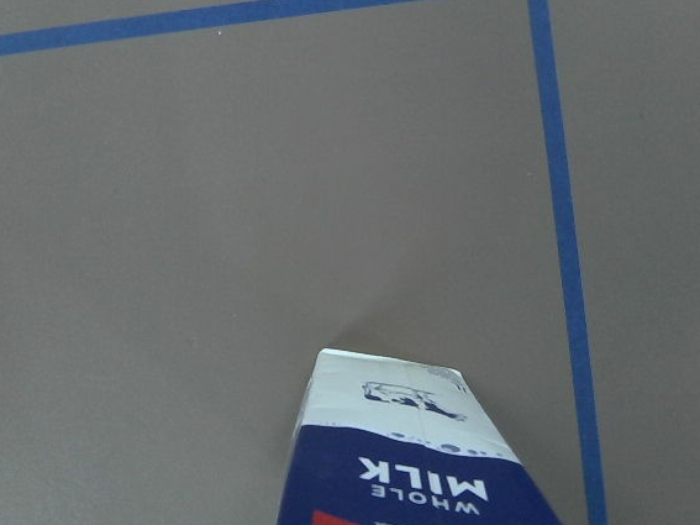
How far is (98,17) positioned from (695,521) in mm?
406

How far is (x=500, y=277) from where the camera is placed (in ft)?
0.969

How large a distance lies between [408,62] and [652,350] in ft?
0.641

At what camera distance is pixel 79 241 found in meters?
0.295

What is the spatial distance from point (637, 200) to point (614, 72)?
0.218 feet

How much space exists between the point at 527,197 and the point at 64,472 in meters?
0.280

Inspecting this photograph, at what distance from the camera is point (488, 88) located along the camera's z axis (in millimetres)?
289

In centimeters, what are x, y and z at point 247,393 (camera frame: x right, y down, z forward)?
(-5.3, 6.8, 30.0)

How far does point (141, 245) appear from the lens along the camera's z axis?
0.295 meters

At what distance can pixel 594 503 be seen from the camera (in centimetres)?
30.3

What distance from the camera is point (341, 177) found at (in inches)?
11.51

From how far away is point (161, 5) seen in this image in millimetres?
287

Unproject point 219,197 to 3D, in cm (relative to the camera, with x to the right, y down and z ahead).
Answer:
(-6.7, -3.3, 29.3)

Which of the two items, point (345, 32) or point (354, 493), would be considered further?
point (345, 32)

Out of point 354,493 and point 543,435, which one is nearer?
point 354,493

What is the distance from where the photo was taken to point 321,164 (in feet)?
0.958

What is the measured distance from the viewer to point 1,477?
304 mm

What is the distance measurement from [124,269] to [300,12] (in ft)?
0.518

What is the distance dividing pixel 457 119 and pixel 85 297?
211mm

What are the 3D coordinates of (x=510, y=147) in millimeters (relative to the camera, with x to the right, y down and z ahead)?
(82, -59, 291)

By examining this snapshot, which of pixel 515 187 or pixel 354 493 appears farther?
pixel 515 187
